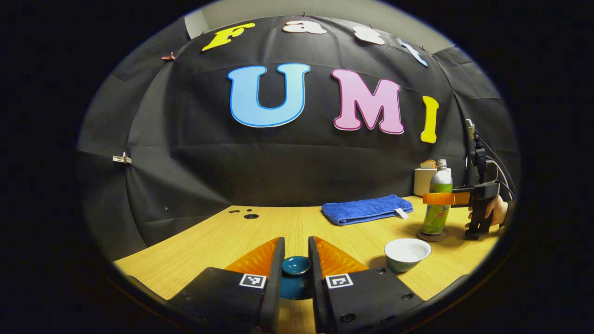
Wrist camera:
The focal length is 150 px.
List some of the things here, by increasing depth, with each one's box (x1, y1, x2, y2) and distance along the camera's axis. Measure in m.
blue towel: [322, 194, 413, 225]; 0.454 m
blue letter U: [228, 64, 310, 127]; 0.487 m
pink letter M: [331, 69, 404, 134]; 0.496 m

